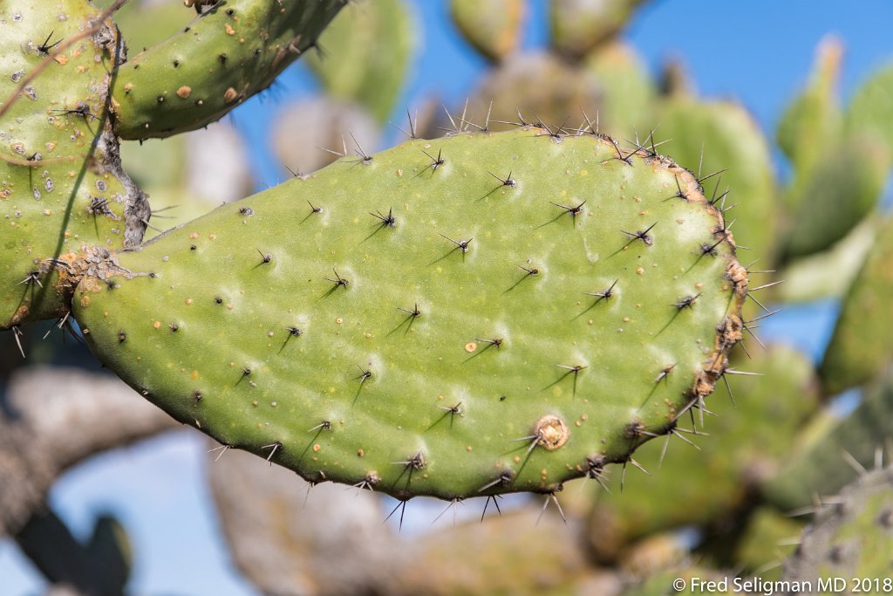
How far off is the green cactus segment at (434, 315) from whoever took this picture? 575 mm
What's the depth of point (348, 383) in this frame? 572 mm
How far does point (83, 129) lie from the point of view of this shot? 563 mm
